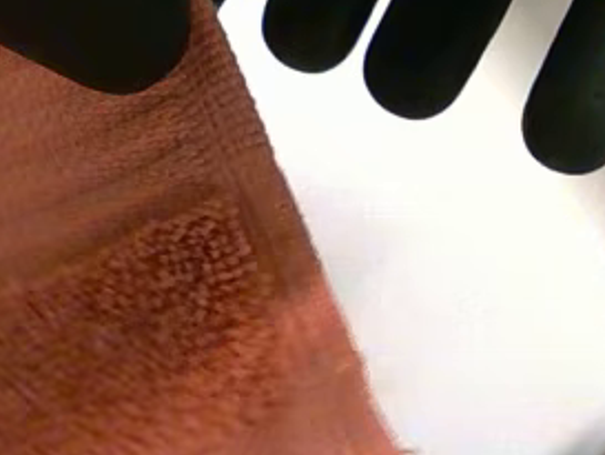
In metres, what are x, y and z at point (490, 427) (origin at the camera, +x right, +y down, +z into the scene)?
(0.088, 0.092, 0.417)

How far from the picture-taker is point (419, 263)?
450 millimetres

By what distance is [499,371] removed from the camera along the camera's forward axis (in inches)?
17.61

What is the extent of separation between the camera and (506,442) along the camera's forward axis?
41.9cm

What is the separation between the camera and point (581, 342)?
0.53 metres

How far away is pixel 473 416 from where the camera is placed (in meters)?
0.41

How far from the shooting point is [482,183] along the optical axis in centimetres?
55.5

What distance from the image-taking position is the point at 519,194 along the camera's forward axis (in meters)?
0.59

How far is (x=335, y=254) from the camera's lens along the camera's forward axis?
0.40 metres

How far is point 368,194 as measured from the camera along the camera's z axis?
44.9 centimetres
